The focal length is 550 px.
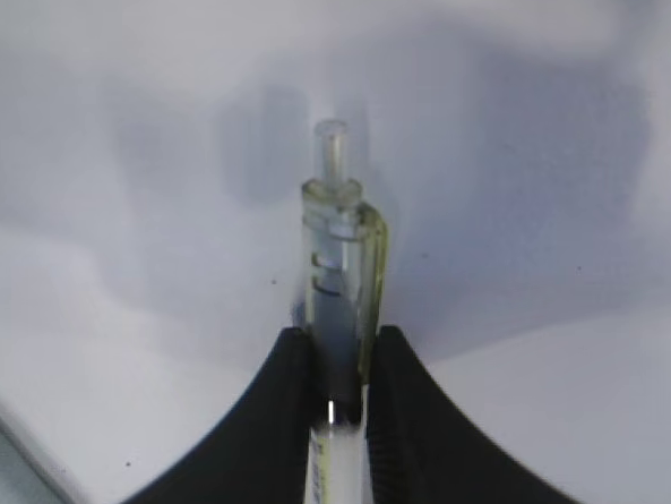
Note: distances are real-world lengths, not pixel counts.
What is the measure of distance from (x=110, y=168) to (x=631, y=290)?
0.107 meters

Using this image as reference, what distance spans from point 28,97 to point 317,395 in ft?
0.255

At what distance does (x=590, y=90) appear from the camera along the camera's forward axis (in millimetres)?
94

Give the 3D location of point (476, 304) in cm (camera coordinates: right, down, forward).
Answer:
(3.0, 1.1, 11.8)

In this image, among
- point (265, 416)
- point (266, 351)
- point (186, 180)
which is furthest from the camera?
point (266, 351)

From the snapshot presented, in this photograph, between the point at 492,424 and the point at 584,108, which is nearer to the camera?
the point at 584,108

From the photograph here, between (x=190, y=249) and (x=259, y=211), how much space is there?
0.017 m

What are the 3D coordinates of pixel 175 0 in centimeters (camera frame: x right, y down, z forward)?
(-2.6, -4.0, 8.8)

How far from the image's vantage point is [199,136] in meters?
0.100

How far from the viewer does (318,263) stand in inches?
4.12

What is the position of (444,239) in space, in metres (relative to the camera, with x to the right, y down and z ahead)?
(0.022, -0.002, 0.110)

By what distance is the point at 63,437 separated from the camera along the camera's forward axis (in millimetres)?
142

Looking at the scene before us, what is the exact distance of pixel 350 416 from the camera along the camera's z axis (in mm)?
119

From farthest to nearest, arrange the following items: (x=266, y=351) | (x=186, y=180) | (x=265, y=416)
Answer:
(x=266, y=351), (x=186, y=180), (x=265, y=416)

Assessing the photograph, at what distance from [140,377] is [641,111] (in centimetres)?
11.7

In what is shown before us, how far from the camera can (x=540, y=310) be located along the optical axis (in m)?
0.119

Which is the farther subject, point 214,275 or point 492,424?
point 492,424

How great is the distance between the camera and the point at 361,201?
103 millimetres

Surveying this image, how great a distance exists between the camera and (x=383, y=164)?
102 millimetres

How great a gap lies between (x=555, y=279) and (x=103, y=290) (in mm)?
94

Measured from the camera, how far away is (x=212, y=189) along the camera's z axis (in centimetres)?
10.5

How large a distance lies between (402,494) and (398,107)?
0.061 meters

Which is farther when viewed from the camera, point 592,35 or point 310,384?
point 310,384
